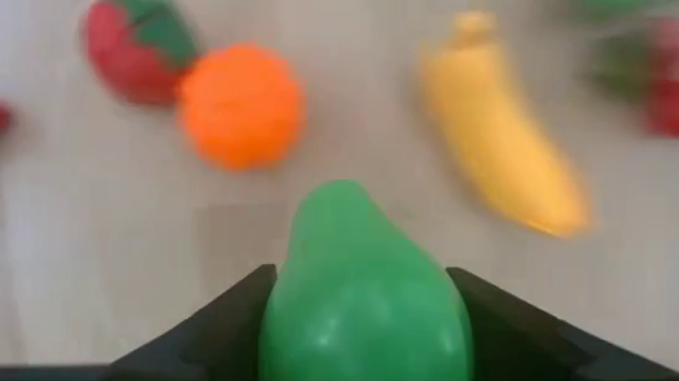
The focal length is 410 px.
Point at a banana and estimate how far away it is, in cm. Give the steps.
Location: (520, 173)
Edges: (450, 43), (549, 233)
Size in pixels = √((549 − 450)² + (233 − 43)²) = 214 px
Real size ≈ 8.6 cm
Distance from the camera = focal length × real size ÷ size in pixels = 410 × 8.6 ÷ 214 = 16.5 cm
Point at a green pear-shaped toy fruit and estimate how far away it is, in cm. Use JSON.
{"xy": [365, 369], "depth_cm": 7.3}
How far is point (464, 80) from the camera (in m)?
0.158
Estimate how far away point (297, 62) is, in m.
0.191
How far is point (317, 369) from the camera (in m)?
0.075
